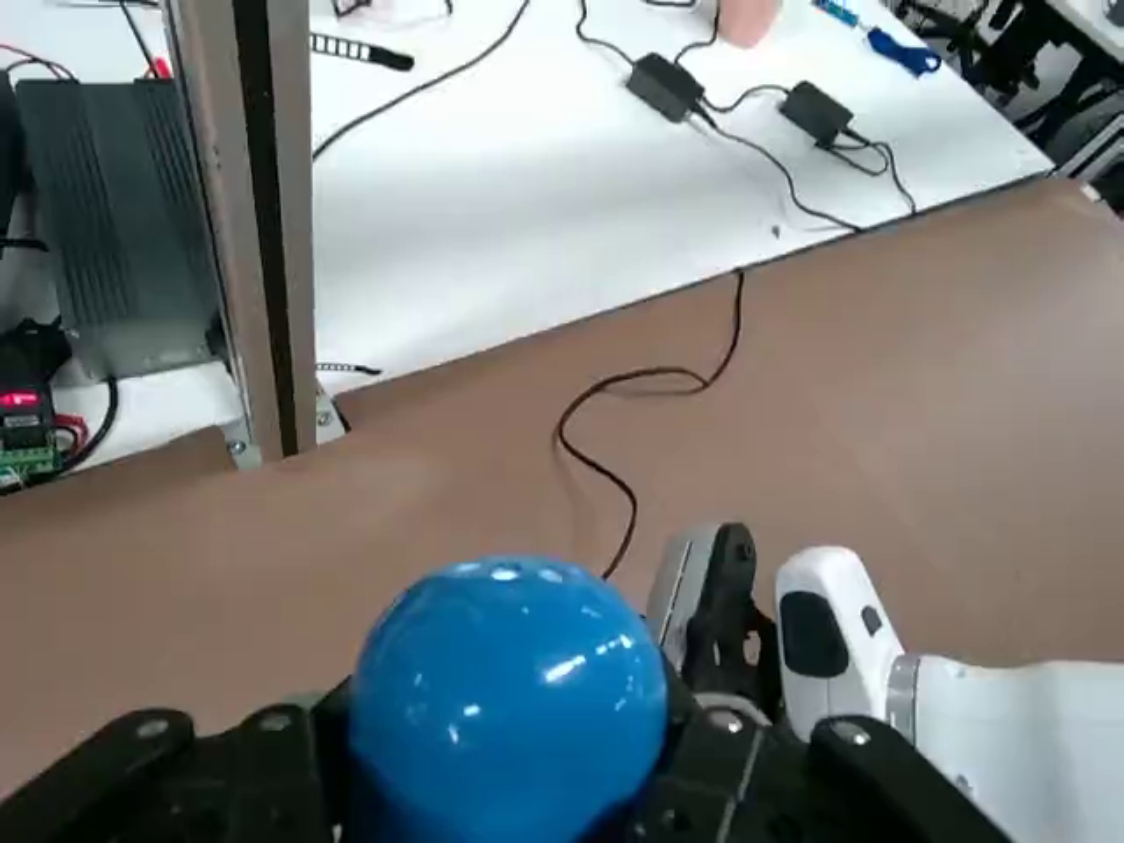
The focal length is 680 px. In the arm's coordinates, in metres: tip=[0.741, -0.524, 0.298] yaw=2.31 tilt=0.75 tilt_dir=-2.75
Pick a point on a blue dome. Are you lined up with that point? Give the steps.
Blue dome: pixel (508, 689)
Spot straight below the gripper: (529, 651)
Gap right in the image ~ -0.015 m
Gap up in the image ~ -0.019 m
Image right, in the arm's axes = (cos(yaw), sin(yaw)) = (cos(2.31), sin(2.31)) = (-0.674, 0.739)
Image up, in the arm's axes = (-sin(yaw), cos(yaw)) = (-0.739, -0.674)
Move = gap right * image right + gap up * image up = -0.015 * (-0.674, 0.739) + (-0.019) * (-0.739, -0.674) = (0.024, 0.002) m
Target = tip + move = (0.741, -0.524) + (0.024, 0.002) = (0.765, -0.522) m
Length of the move = sqrt(0.024**2 + 0.002**2) = 0.024 m
Lined up (within 0.02 m)? 0.024 >= 0.02, so no
